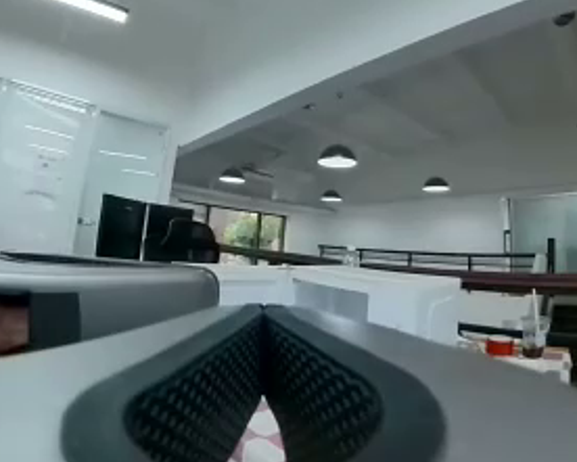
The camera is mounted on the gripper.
### what depth is point 314,122 at
1: 11 ft
2: 24 ft
3: 16 ft
4: 36 ft
3

### closer to camera: point 197,143 or point 352,205?
1: point 352,205
2: point 197,143
2

### Estimate the distance between the camera and point 544,268.
1: 7 ft
2: 15 ft
2

### I want to know how far point 113,26 is from the camera.
1: 10 ft
2: 20 ft
3: 5 ft
1

### Need depth of point 421,34 from the camera.
1: 2 ft
2: 9 ft
3: 18 ft
4: 5 ft
4

### does the camera sit more than 30 ft from point 201,84
1: Yes
2: No
2

